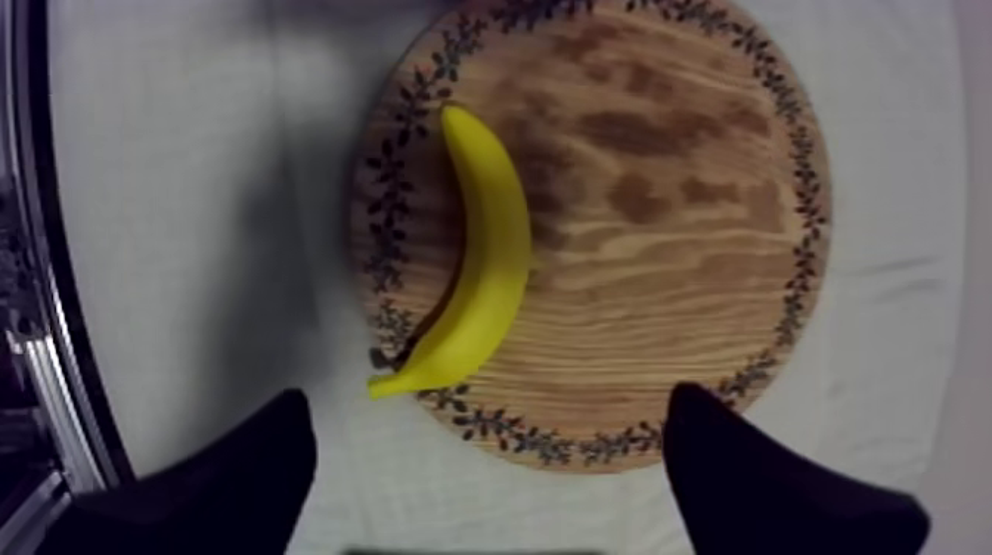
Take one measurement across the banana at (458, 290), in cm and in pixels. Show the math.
True span ≈ 12.1 cm
Edges: (433, 386), (499, 141)
Span in pixels = sqrt((499 - 433)^2 + (386 - 141)^2) = 254 px
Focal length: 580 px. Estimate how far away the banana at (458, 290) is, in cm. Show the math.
Depth = focal length * true span / span in pixels = 580 * 12.1 / 254 = 27.6 cm
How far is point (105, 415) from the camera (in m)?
0.268
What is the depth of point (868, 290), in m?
0.376
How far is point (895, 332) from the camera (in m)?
0.395
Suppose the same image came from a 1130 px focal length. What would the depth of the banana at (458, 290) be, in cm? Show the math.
Depth = focal length * true span / span in pixels = 1130 * 12.1 / 254 = 53.8 cm
